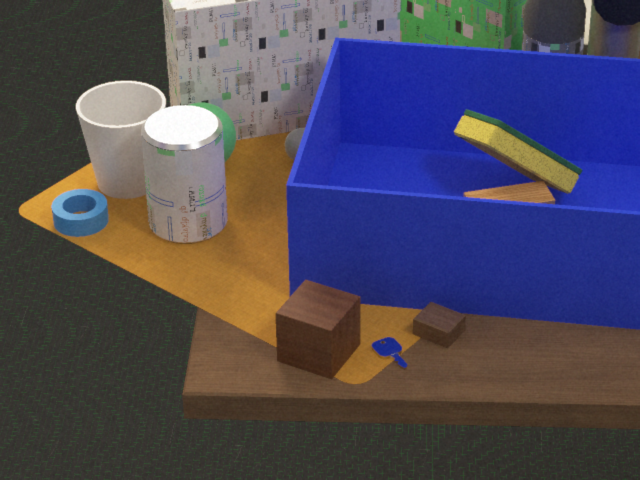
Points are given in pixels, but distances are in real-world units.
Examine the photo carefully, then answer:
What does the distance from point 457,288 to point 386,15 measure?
346 millimetres

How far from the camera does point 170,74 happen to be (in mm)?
1786

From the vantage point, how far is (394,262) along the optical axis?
154.1 centimetres

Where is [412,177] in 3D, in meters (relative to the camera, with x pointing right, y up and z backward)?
(0.090, 0.061, -1.731)

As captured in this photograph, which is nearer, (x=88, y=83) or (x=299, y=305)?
(x=299, y=305)

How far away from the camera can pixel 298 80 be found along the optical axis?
1775 mm

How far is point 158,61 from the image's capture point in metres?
3.673

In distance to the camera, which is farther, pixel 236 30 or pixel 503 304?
pixel 236 30

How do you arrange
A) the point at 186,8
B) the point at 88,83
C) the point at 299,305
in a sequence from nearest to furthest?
the point at 299,305 < the point at 186,8 < the point at 88,83

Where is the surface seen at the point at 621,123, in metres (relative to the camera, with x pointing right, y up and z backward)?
(0.291, 0.113, -1.717)

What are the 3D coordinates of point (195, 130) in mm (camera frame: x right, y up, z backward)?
(-113, 99, -1605)

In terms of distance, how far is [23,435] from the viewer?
2739 mm

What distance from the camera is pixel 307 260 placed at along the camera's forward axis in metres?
1.555

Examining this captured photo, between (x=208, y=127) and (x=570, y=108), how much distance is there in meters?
0.360

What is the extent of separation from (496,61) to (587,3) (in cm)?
33.2

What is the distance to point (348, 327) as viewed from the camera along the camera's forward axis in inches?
58.70

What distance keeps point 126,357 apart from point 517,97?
4.320ft

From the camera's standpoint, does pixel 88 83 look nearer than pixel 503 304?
No

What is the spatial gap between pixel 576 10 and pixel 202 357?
1.665ft

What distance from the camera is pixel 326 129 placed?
1682 millimetres

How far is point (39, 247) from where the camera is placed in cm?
314.3

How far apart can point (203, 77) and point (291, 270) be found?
27.3cm

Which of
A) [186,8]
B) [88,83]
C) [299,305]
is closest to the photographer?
[299,305]
